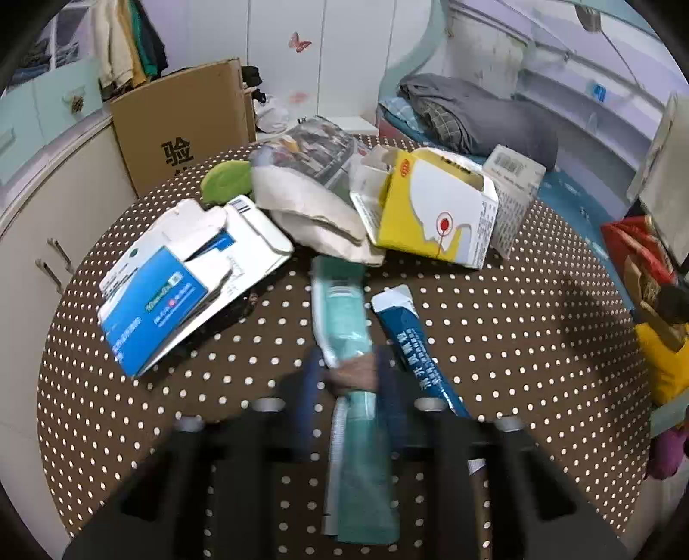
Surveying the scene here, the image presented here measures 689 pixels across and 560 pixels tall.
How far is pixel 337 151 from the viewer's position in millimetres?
186

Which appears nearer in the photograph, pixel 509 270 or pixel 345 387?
pixel 345 387

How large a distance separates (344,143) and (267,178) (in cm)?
8.5

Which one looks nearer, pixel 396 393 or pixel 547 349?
pixel 396 393

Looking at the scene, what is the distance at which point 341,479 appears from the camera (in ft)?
0.27

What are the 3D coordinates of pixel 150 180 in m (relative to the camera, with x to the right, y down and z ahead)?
(-0.702, -0.382, 0.698)

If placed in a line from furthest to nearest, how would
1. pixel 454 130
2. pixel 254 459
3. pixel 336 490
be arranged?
1. pixel 454 130
2. pixel 336 490
3. pixel 254 459

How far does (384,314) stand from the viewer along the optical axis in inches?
5.65

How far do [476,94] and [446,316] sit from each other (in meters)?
1.57

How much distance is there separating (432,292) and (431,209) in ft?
0.17

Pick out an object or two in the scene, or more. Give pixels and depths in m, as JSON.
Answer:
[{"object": "pale green wrapper", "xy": [345, 319], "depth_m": 0.136}, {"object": "yellow-and-white box", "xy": [435, 211], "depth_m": 0.141}, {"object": "dark blue sachet", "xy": [414, 340], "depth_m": 0.130}, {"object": "table", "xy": [517, 345], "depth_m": 0.141}, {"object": "bench", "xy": [538, 345], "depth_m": 0.141}, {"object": "blue-and-white box", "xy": [172, 289], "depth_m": 0.107}]

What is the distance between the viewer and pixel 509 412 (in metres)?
0.11

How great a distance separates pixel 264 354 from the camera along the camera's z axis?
129 millimetres

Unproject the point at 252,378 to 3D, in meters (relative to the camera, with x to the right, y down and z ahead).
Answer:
(-0.047, 0.045, 0.120)

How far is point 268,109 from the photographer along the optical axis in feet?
3.41

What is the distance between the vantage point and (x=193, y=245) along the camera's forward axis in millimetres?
124

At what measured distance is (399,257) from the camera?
17.9 centimetres

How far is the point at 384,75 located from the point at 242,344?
167.7 cm
